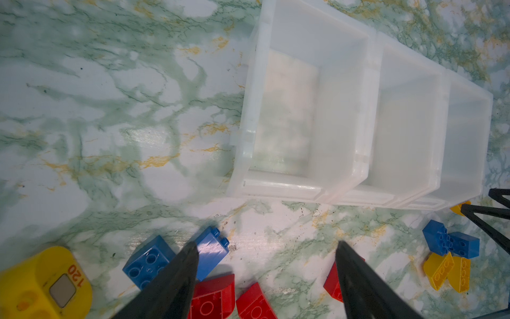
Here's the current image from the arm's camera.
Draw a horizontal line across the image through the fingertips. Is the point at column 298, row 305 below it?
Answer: Yes.
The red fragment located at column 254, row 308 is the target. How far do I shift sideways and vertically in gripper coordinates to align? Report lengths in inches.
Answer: Left: 0.5 in / down: 6.2 in.
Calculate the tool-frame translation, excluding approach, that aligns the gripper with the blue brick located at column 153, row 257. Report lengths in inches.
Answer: Left: 4.2 in / down: 2.9 in.
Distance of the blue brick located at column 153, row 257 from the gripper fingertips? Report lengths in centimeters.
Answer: 13.8 cm.
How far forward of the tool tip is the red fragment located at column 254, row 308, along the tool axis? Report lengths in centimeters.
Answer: 4.4 cm.
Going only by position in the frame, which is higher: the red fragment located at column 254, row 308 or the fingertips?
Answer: The fingertips.
